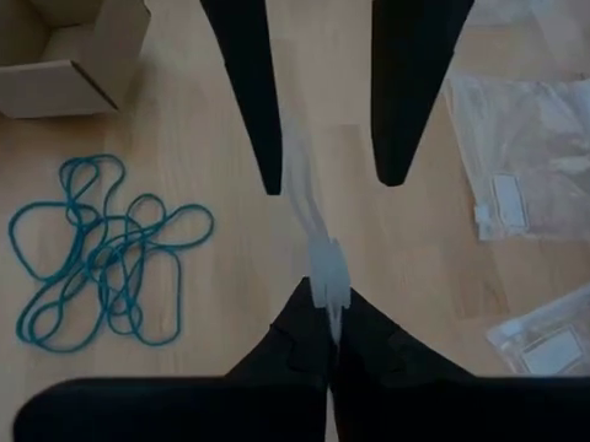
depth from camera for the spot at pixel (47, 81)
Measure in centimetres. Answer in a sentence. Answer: It's about 27.3 centimeters away.
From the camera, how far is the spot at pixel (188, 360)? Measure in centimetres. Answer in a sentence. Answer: That's 26.9 centimeters.
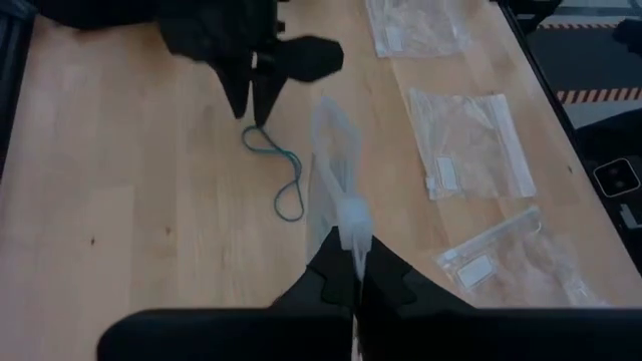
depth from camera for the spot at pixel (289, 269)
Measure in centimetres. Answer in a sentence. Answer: It's about 34.4 centimeters away.
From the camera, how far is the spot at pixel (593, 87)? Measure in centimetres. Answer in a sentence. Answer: That's 159.2 centimeters.
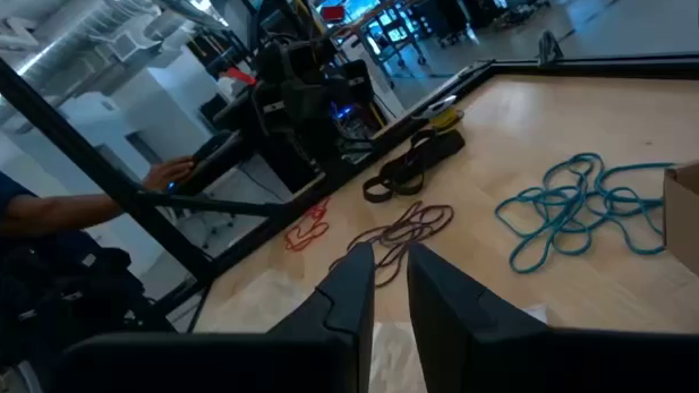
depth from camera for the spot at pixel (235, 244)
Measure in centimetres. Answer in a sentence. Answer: It's about 79.7 centimeters away.
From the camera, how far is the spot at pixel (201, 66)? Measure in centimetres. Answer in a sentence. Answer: That's 465.9 centimeters.
